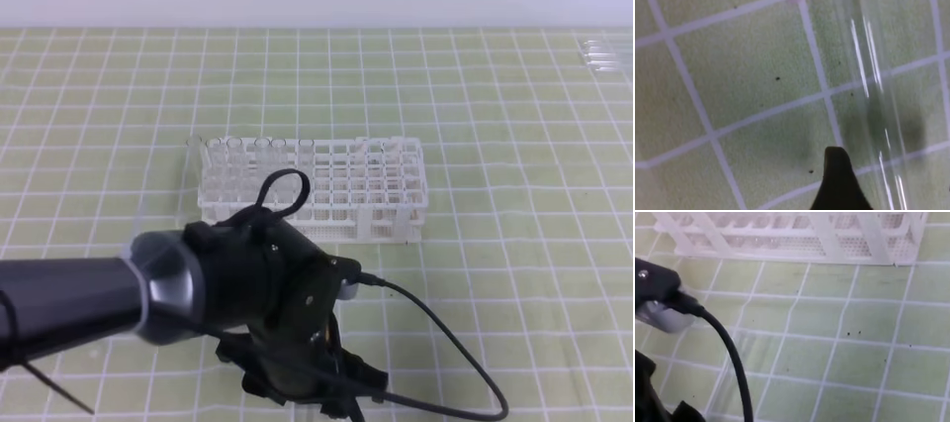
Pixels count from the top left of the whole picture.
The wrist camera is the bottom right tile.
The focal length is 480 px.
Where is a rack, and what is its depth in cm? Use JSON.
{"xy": [787, 218], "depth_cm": 39.3}
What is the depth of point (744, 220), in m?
0.411
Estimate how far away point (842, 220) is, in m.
0.369
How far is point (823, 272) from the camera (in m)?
0.422
